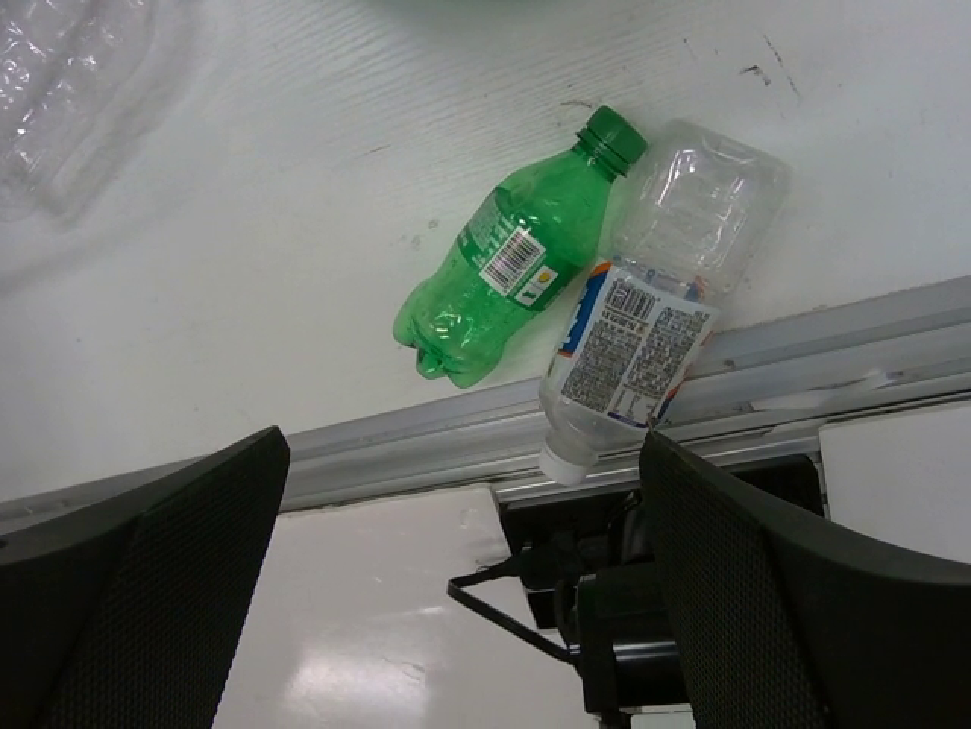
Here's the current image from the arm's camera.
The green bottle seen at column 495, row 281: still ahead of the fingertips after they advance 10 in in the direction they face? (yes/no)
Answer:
no
